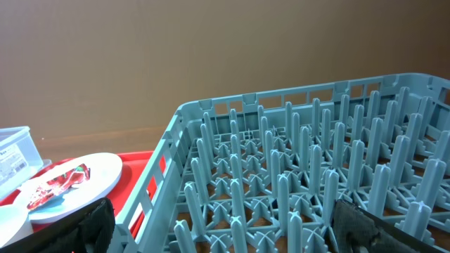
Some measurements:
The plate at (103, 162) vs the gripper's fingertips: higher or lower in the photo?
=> Higher.
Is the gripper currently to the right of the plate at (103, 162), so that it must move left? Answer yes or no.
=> Yes.
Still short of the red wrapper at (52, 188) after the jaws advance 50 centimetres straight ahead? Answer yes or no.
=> No.
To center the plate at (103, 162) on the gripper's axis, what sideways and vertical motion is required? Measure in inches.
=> 9.7 left; 7.5 down
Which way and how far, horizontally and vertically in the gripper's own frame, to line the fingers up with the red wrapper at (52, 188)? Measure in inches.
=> 11.8 left; 7.6 down
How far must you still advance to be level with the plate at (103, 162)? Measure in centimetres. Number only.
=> 31.9
